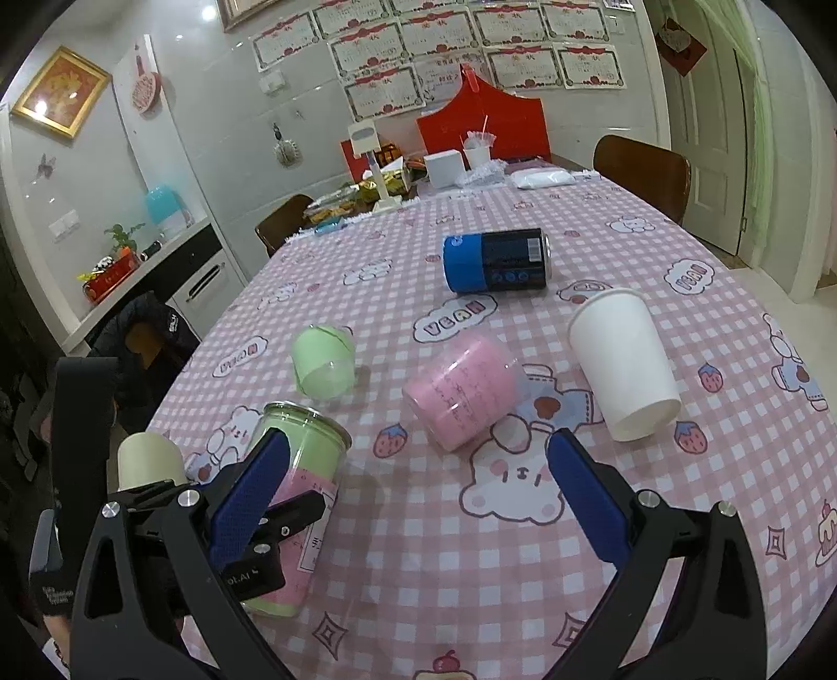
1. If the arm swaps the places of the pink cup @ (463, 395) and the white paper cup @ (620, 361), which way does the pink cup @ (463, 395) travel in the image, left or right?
right
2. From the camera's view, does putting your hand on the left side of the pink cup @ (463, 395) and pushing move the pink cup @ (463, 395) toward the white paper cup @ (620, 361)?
yes
